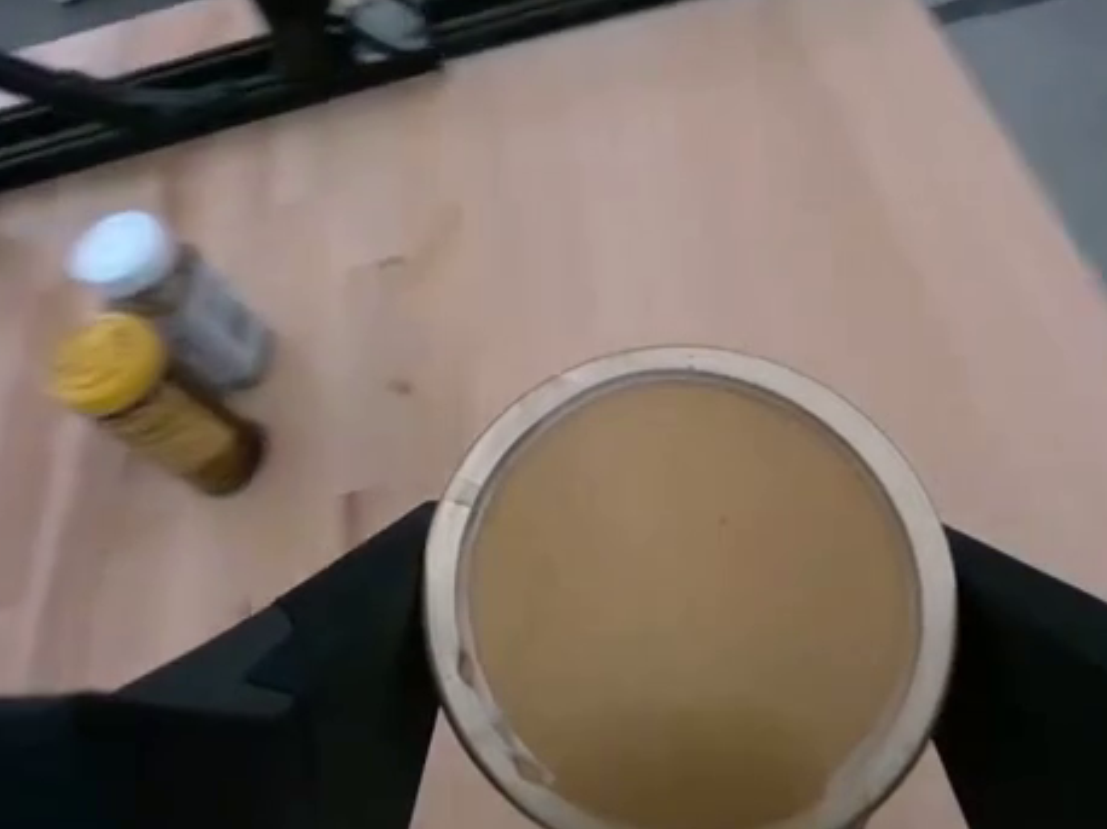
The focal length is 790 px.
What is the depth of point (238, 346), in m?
0.441
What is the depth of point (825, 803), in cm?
7.5
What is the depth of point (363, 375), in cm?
45.4
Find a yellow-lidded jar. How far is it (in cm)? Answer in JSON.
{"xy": [119, 380], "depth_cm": 34.0}
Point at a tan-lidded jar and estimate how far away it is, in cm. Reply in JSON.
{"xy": [687, 583], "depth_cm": 8.6}
